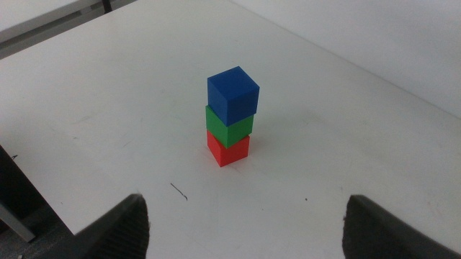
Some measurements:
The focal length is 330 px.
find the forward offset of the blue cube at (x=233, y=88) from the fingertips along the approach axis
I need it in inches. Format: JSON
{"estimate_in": 11.5}

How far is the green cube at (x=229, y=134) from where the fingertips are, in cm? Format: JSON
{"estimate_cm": 32.8}

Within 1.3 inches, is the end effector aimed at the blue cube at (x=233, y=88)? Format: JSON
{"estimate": true}

